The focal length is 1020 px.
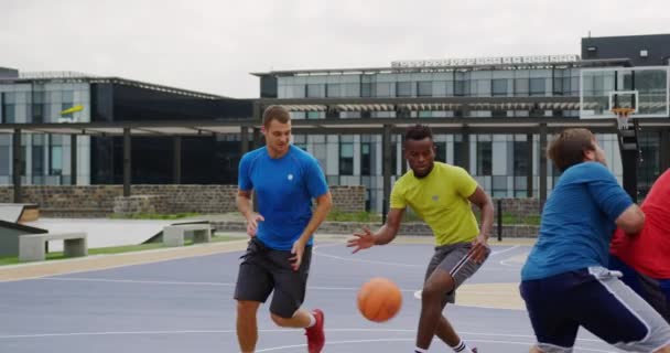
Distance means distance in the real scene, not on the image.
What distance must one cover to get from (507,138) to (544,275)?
6357 centimetres

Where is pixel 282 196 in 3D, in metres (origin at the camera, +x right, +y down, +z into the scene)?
(-0.39, 0.15, 7.63)

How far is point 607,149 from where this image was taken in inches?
2638

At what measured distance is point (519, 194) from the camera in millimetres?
68438

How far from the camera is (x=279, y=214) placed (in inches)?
303

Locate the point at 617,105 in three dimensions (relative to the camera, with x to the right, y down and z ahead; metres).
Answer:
(8.58, -2.16, 30.89)

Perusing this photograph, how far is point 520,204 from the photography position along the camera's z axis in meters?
37.6

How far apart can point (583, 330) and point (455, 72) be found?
61679 millimetres

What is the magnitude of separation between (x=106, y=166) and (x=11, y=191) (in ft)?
87.4

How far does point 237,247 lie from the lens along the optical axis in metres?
26.9

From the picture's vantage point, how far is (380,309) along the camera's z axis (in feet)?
24.9

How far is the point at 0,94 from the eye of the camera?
78.7 meters

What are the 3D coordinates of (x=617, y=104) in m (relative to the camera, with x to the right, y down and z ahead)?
(8.60, -2.20, 30.95)

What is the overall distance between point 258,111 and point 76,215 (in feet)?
33.2

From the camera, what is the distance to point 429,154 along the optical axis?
7672 mm

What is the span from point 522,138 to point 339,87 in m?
14.0

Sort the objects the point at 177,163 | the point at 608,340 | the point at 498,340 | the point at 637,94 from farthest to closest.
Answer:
the point at 177,163, the point at 637,94, the point at 498,340, the point at 608,340

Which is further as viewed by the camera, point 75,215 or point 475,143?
point 475,143

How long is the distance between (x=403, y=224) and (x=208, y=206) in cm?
1403

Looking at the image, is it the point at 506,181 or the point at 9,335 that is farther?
the point at 506,181

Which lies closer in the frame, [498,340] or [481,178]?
[498,340]

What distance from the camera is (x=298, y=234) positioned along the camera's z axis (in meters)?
7.76

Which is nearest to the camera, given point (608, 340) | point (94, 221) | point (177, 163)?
point (608, 340)
